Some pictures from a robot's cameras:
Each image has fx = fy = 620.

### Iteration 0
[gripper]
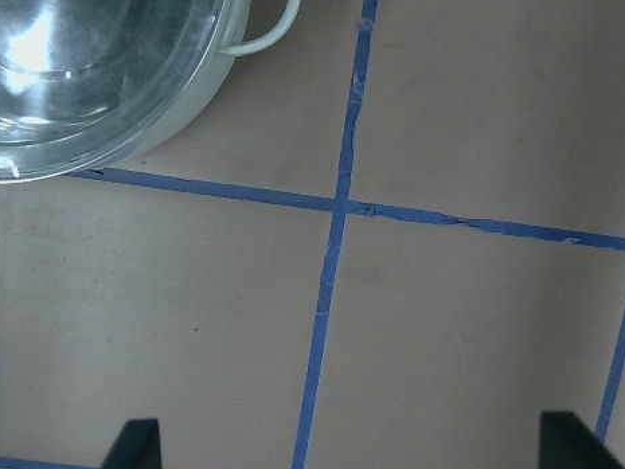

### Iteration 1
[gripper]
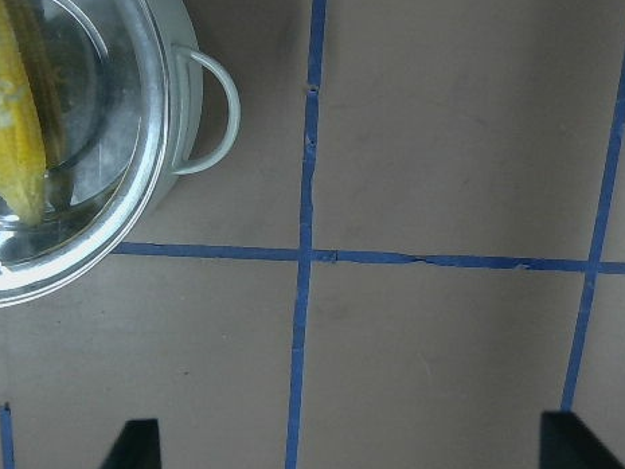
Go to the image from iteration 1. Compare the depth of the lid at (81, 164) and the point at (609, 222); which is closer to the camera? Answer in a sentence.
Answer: Between the lid at (81, 164) and the point at (609, 222), the one closer to the camera is the lid at (81, 164).
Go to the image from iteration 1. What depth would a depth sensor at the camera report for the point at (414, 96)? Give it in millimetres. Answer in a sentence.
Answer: The point at (414, 96) sits 466 millimeters from the camera.
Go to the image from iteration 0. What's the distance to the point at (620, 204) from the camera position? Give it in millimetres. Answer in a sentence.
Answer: Measured from the camera, the point at (620, 204) is 470 millimeters away.
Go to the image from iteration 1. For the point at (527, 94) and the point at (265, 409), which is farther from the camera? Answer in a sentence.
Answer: Checking the point at (527, 94) against the point at (265, 409), the farther from the camera turns out to be the point at (265, 409).
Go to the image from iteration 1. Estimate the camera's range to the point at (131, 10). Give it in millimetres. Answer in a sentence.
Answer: The point at (131, 10) is at a depth of 321 millimeters.
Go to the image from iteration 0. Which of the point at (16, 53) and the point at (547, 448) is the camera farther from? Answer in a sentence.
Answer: Between the point at (16, 53) and the point at (547, 448), the greater distance from the camera belongs to the point at (16, 53).
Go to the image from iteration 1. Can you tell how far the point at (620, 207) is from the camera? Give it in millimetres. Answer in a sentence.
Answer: Seen from the camera, the point at (620, 207) lies at a depth of 501 millimeters.
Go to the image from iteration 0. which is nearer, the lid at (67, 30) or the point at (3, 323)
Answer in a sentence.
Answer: In the depth comparison of the lid at (67, 30) and the point at (3, 323), the closer one is the lid at (67, 30).
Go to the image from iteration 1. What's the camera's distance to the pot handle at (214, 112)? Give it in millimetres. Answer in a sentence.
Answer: The camera sees the pot handle at (214, 112) at a depth of 462 millimeters.
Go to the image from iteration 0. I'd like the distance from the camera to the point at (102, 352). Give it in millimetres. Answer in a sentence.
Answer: From where the picture was taken, the point at (102, 352) is about 476 millimeters away.
